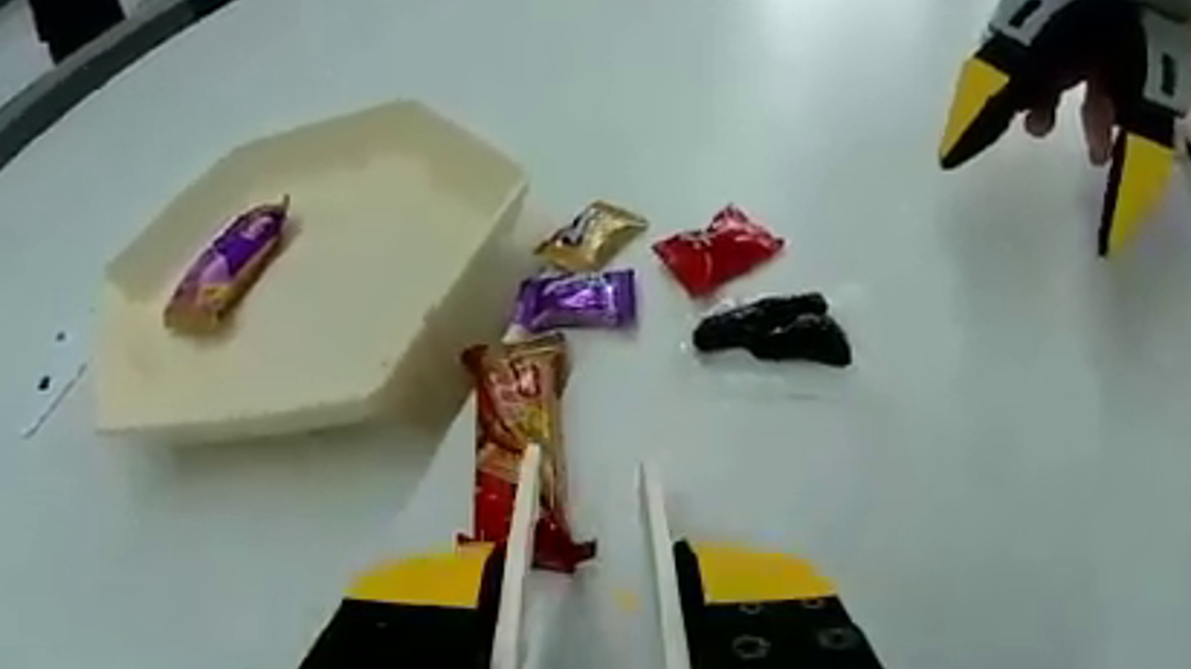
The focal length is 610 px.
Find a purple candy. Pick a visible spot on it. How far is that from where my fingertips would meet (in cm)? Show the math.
Where the fingertips would meet: pixel (574, 508), depth ~ 12.4 cm
Purple candy: pixel (575, 302), depth ~ 21.7 cm
Ahead = object depth - fingertip depth = 21.7 - 12.4 = 9.3 cm
Right of the fingertips ~ -0.2 cm
Down from the fingertips ~ -4.0 cm
Distance = sqrt(ahead**2 + right**2 + down**2) = sqrt(9.3**2 + (-0.2)**2 + (-4.0)**2) = 10.1 cm
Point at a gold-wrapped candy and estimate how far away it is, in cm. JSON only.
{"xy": [589, 233], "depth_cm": 24.7}
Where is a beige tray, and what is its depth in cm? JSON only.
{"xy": [407, 270], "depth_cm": 24.4}
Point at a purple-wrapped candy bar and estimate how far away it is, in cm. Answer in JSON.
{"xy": [227, 264], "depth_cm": 23.6}
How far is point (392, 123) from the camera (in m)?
0.301
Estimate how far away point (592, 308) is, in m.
0.215
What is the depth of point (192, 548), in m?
0.162
